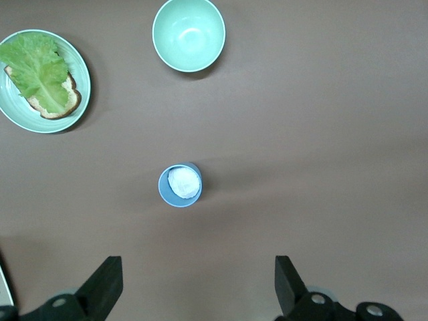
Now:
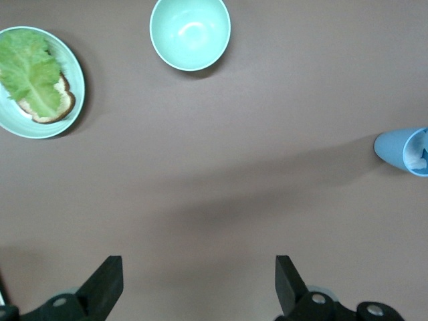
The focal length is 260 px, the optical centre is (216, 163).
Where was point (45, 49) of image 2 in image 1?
[55, 51]
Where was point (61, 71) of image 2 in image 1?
[68, 70]
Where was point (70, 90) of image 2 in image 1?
[77, 88]
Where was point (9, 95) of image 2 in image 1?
[19, 92]
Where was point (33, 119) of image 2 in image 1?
[41, 115]
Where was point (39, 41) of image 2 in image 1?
[49, 43]
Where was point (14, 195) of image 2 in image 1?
[21, 187]
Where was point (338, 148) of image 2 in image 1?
[322, 144]
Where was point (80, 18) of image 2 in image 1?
[87, 22]
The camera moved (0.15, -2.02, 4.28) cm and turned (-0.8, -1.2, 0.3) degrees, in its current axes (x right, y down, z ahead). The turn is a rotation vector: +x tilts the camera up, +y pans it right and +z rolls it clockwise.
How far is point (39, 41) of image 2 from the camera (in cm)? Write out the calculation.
Same point in image 1: (49, 43)
Lens distortion: small
Without the rotation = (49, 43) rotated by (0.8, 1.2, -0.3) degrees = (55, 41)
Shift in x = 55 - 39 = 16 px
Pixels from centre = 55 - 216 = -161 px
Depth = (focal length * move right - pixels from centre * move ahead) / shift = (260 * 0.15 - (-161) * 4.28) / 16 = (39 - (-689.08)) / 16 = 728.08 / 16 = 45.5 cm
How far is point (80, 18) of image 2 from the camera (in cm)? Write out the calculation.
Same point in image 1: (87, 22)
Lens distortion: small
Without the rotation = (87, 22) rotated by (0.8, 1.2, -0.3) degrees = (92, 19)
Shift in x = 92 - 80 = 12 px
Pixels from centre = 92 - 216 = -124 px
Depth = (focal length * move right - pixels from centre * move ahead) / shift = (260 * 0.15 - (-124) * 4.28) / 12 = (39 - (-530.72)) / 12 = 569.72 / 12 = 47.5 cm
